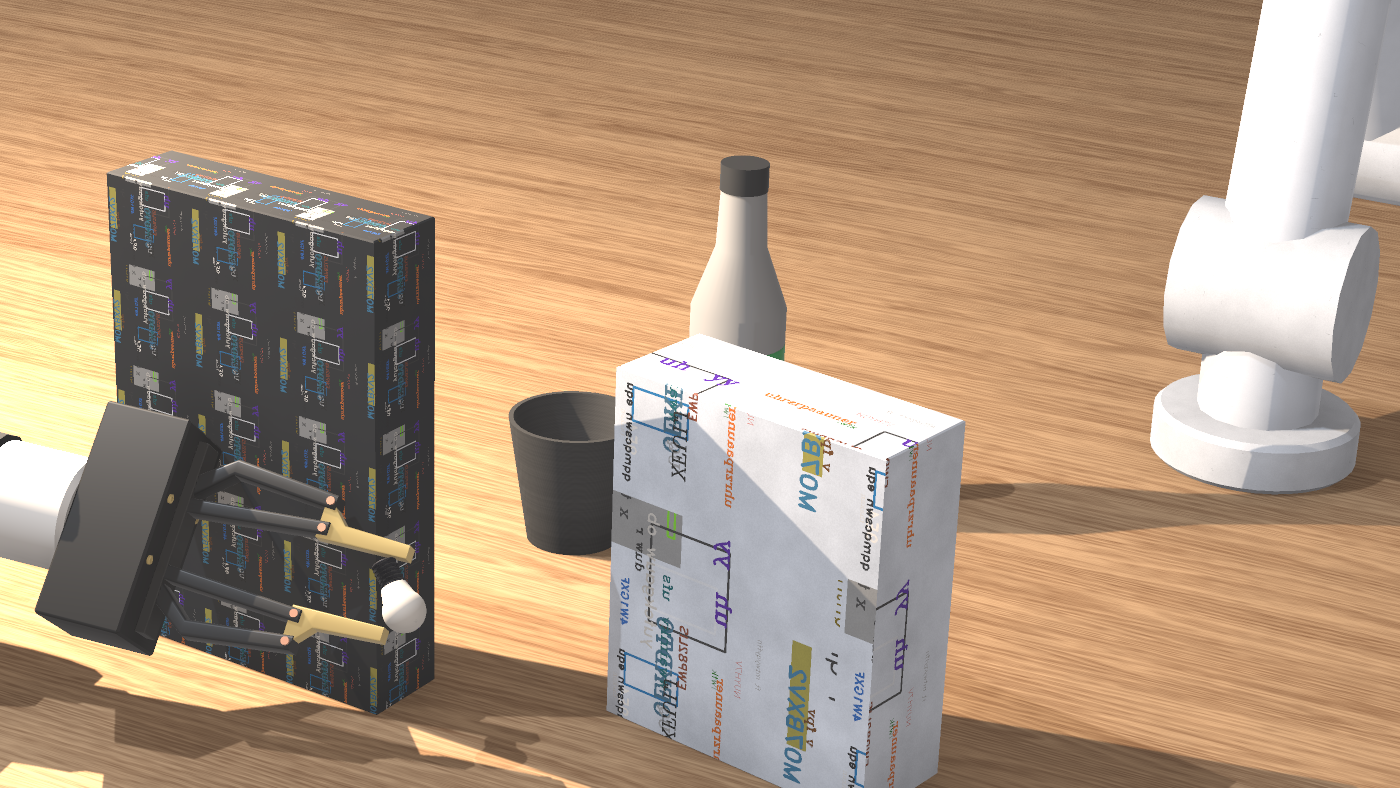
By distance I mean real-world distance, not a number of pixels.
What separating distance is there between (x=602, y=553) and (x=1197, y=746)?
0.396 metres

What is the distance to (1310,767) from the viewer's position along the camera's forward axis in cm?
149.6

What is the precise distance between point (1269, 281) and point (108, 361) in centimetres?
80.8

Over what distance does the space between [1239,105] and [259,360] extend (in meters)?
1.452

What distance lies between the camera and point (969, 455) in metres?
1.871

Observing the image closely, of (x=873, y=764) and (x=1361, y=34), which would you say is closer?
(x=873, y=764)

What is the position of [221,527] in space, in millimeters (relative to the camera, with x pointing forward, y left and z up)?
(1530, 264, -74)

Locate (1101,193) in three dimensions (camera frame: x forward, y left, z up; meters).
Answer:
(2.413, -0.349, 0.174)

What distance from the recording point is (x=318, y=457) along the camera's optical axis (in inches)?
58.01

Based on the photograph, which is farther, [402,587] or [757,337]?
[757,337]

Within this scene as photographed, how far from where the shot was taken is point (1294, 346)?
1798 millimetres

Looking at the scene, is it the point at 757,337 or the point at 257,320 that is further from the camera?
the point at 757,337

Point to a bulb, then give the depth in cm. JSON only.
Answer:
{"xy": [398, 598], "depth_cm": 143.0}

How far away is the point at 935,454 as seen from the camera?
138.2 cm

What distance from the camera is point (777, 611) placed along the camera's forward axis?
4.662ft

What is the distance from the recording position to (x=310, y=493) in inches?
57.44

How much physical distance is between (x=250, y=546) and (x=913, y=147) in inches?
44.53

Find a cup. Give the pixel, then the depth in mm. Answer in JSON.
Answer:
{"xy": [565, 469], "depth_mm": 1672}

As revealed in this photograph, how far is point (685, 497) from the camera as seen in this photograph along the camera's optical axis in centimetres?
144.0
